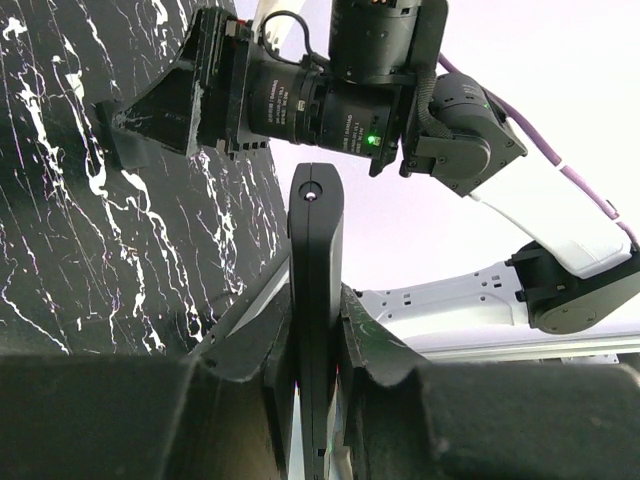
Input: So how far away from us is the spot at pixel (x=337, y=149) in this picture? In centimetres, please. Roughly is fine. Return JSON.
Output: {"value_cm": 29}
Input: For the log: distance between the spot at pixel (x=337, y=149) and the remote located at (x=315, y=240)? In centimetres, please. Roughly is fine. Return JSON.
Output: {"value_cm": 21}
Input: How far is the remote located at (x=315, y=240) from where the picture was taken? In centimetres, please. Roughly is fine. Return JSON.
Output: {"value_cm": 9}
Input: Estimate the true distance between the spot at pixel (x=365, y=18) and the spot at pixel (x=519, y=266). In centimetres, please. Roughly is fine. Return JSON.
Output: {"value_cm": 34}
Input: What's the distance to the spot at pixel (x=135, y=155) from the camera position? In centimetres, please. Roughly is fine. Return JSON.
Output: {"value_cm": 35}
Input: Which is nearest the camera out of the spot at pixel (x=588, y=79) and the spot at pixel (x=405, y=347)? Return JSON.
Output: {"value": "spot at pixel (x=405, y=347)"}
Input: Compute the depth of the spot at pixel (x=589, y=128) in camera coordinates. In centimetres, please. Roughly is fine. Return JSON.
Output: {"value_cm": 68}
